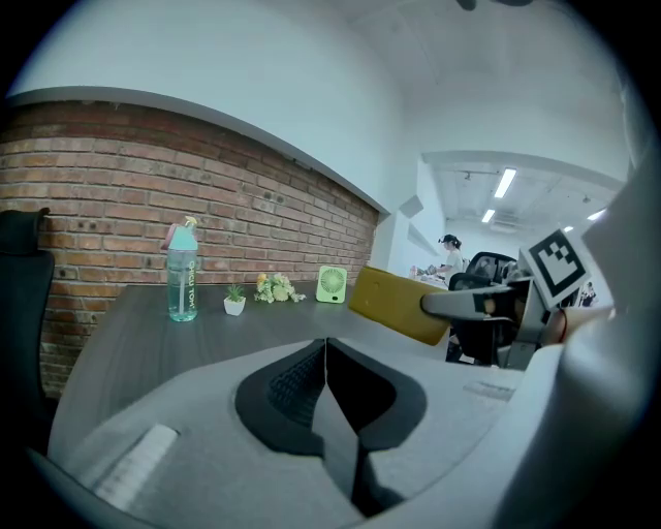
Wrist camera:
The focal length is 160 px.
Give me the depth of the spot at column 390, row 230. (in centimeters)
143.8 centimeters
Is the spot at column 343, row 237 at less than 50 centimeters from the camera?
nope
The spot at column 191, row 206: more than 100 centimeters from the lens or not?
nope
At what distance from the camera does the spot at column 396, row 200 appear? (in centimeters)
138.6 centimeters
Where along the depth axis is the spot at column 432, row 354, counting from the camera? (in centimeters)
37.8 centimeters
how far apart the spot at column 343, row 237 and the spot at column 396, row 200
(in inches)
27.6 inches
